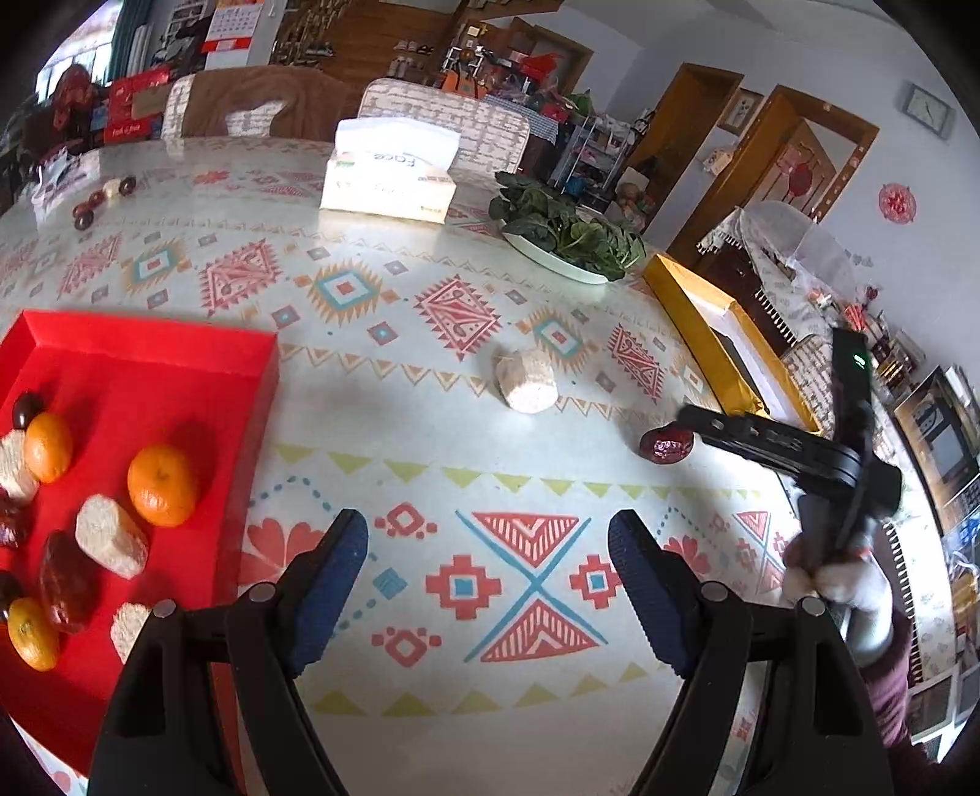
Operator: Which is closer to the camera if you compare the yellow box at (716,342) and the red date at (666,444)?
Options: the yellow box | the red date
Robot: the red date
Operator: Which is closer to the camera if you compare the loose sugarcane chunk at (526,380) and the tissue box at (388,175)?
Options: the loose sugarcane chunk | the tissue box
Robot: the loose sugarcane chunk
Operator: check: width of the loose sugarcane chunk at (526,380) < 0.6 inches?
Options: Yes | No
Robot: No
